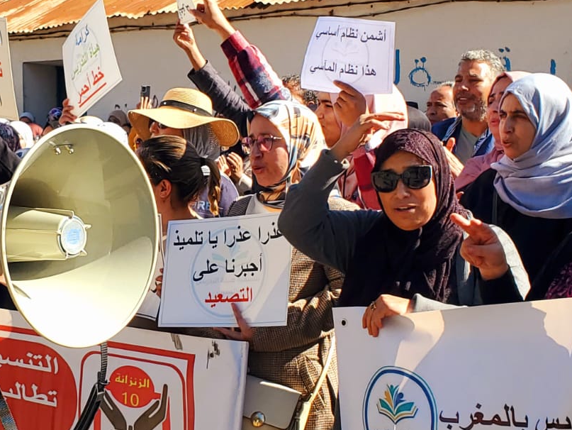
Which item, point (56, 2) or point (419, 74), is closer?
point (419, 74)

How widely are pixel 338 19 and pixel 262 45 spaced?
19.4ft

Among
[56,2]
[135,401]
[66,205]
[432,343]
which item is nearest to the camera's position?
[66,205]

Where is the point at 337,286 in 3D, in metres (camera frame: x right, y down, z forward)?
(0.17, 0.25, 3.48)

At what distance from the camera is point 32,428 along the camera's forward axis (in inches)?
146

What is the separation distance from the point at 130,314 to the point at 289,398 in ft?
5.58

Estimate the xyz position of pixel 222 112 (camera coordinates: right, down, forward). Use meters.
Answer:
(-0.37, -0.59, 5.69)

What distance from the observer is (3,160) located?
5.14 meters

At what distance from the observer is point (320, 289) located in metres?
3.47

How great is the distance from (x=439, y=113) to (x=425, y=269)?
384cm

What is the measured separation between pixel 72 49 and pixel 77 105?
14.9 inches

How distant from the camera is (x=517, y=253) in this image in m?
2.99

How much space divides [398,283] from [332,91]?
1.99 meters

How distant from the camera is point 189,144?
157 inches

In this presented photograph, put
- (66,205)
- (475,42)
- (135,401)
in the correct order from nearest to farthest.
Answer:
(66,205), (135,401), (475,42)

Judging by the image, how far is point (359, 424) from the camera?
301 cm

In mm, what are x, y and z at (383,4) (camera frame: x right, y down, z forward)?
(949, -2061, 9951)

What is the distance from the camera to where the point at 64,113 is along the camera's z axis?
5838 mm

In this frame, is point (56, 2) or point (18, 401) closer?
point (18, 401)

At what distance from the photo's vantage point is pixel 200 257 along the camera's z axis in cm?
346

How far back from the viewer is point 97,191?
1.61m

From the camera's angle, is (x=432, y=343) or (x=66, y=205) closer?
(x=66, y=205)

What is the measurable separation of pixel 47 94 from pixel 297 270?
11.3 m
